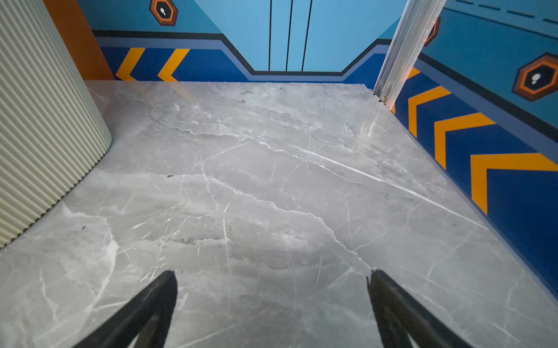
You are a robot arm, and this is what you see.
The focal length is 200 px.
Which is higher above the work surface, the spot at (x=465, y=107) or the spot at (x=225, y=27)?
the spot at (x=225, y=27)

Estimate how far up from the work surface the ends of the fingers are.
8 cm

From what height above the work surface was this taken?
18 cm

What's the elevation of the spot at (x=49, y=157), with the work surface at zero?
4 cm

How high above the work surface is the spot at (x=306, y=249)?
0 cm

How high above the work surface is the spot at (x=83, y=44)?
5 cm

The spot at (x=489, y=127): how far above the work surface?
4 cm

